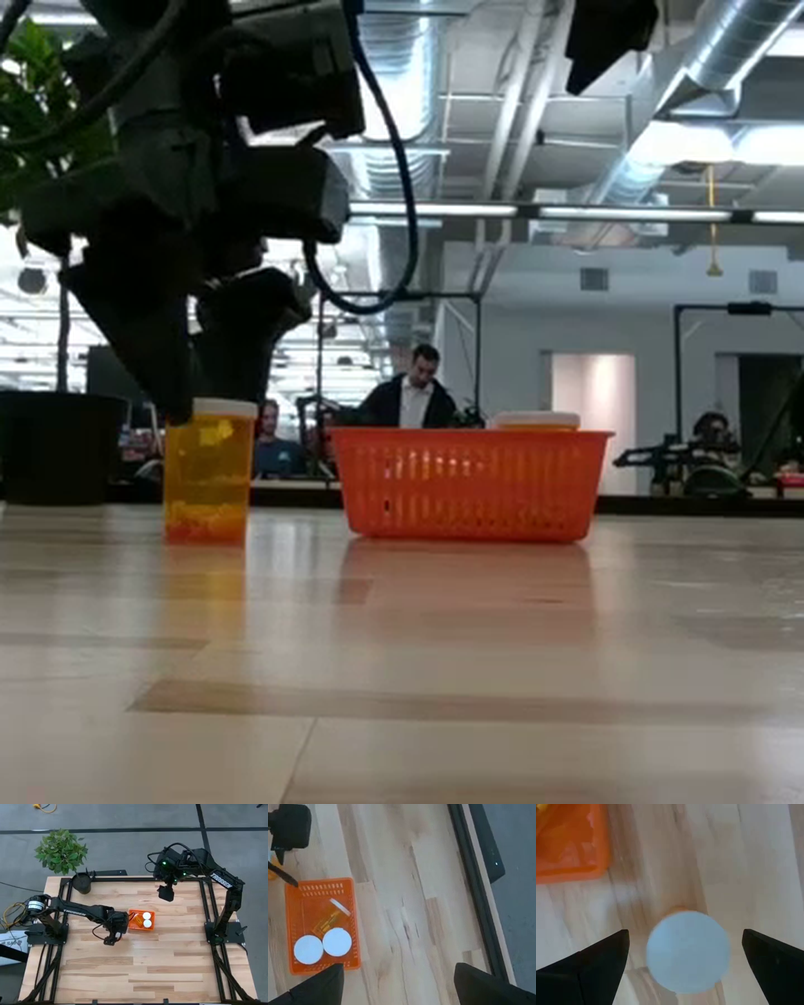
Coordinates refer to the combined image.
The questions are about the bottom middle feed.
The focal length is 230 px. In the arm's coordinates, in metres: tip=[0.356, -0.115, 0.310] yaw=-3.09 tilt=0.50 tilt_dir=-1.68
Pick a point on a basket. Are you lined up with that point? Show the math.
Basket: at (305, 914)
Where the gripper would land: (368, 964)
Gap right in the picture ≈ -0.116 m
Gap up in the picture ≈ 0.091 m
Picture right, in the arm's axes = (cos(yaw), sin(yaw)) = (cos(-3.09), sin(-3.09)) = (-0.999, -0.052)
Picture up, in the arm's axes = (-sin(yaw), cos(yaw)) = (0.052, -0.999)
Move = gap right × picture right + gap up × picture up = -0.116 × (-0.999, -0.052) + 0.091 × (0.052, -0.999) = (0.121, -0.085) m
Target = tip + move = (0.356, -0.115) + (0.121, -0.085) = (0.477, -0.200) m
Length of the move = √(0.121² + (-0.085)²) = 0.148 m
Lined up (within 0.02 m)? 0.148 ≥ 0.02, so no
